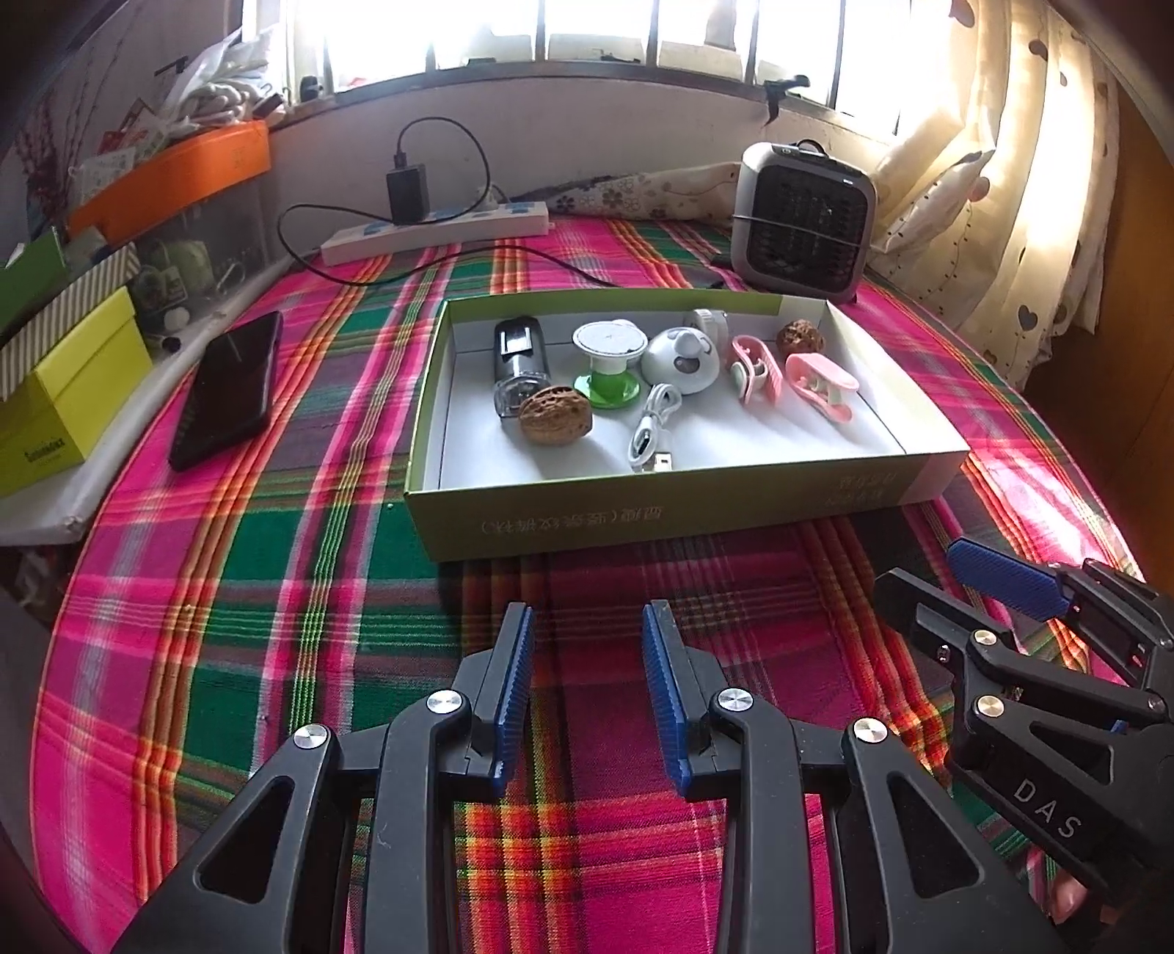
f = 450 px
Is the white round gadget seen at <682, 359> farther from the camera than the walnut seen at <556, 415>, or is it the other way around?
white round gadget
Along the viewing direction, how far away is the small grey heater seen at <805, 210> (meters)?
0.273
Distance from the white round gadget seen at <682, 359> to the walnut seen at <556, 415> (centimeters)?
7.9
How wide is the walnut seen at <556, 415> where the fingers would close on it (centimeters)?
2.9
